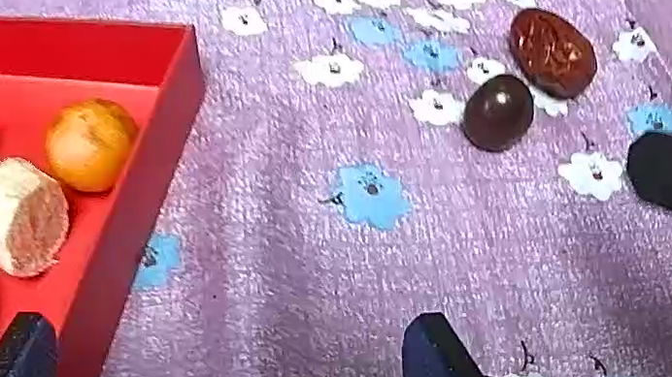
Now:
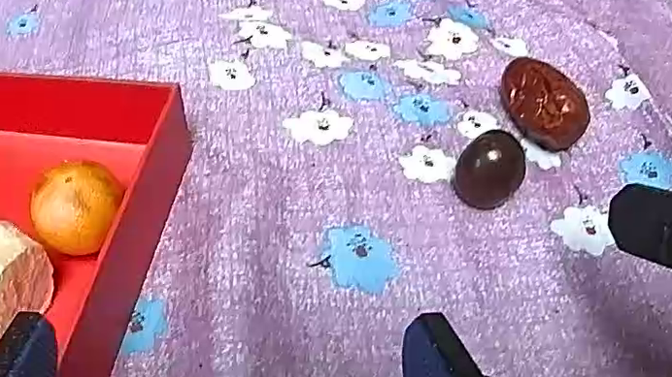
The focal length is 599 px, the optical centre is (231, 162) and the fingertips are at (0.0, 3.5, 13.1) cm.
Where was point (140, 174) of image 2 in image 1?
[153, 114]
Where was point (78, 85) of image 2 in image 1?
[91, 28]
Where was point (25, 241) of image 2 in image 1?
[41, 177]
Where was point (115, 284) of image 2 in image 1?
[128, 221]
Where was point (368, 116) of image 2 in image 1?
[378, 61]
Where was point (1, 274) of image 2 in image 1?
[17, 208]
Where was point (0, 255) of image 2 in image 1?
[16, 189]
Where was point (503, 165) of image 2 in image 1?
[511, 109]
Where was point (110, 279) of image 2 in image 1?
[123, 217]
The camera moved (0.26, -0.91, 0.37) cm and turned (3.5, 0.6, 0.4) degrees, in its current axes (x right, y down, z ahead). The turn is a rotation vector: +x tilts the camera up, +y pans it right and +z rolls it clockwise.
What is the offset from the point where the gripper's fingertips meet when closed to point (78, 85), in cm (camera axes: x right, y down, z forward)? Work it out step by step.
Same point in image 1: (91, 28)
Lens distortion: too large to triangulate
Depth ≈ 22.6 cm
Right of the camera ≈ -6.0 cm
Down from the camera ≈ -3.0 cm
Offset = (right, down, depth) - fingertips = (-6.0, -3.0, 22.6) - (0.0, 3.5, 13.1) = (-6.0, -6.5, 9.5) cm
Between the fingers? no
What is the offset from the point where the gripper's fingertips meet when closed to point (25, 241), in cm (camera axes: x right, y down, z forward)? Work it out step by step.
Same point in image 1: (41, 177)
Lens distortion: too large to triangulate
Depth ≈ 18.2 cm
Right of the camera ≈ -6.6 cm
Down from the camera ≈ 2.5 cm
Offset = (right, down, depth) - fingertips = (-6.6, 2.5, 18.2) - (0.0, 3.5, 13.1) = (-6.6, -1.0, 5.1) cm
Between the fingers? no
